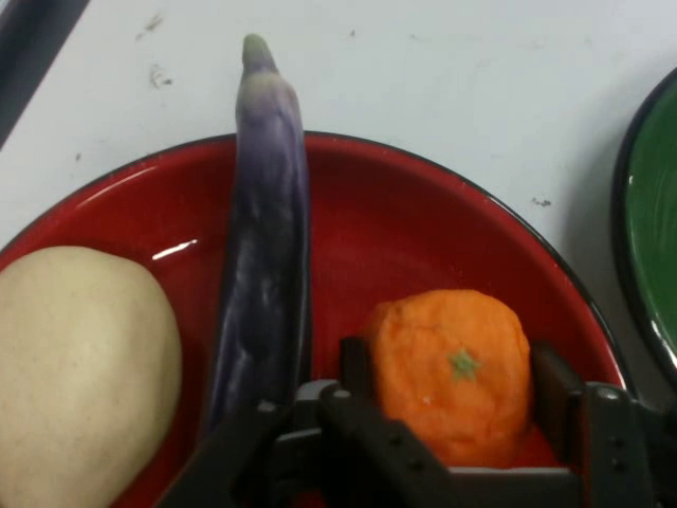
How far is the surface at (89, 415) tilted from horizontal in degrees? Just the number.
43
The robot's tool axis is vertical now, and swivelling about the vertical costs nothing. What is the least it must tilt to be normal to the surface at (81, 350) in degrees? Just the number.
26
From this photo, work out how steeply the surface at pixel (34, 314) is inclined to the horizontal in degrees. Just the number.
8
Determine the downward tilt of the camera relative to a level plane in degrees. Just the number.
64
